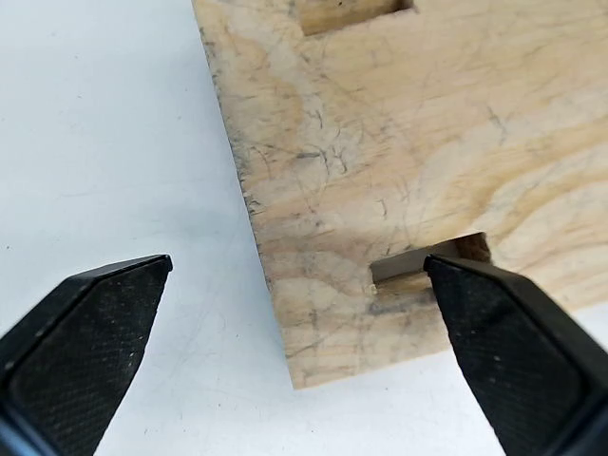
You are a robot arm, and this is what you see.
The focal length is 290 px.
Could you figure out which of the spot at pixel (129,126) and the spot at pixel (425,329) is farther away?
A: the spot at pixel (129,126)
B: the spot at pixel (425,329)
A: the spot at pixel (129,126)
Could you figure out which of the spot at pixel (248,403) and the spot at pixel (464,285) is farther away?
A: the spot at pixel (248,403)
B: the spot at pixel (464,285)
A: the spot at pixel (248,403)
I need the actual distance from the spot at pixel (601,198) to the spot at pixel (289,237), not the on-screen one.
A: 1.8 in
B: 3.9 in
B: 3.9 in
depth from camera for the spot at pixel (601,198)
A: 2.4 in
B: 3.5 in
B: 3.5 in
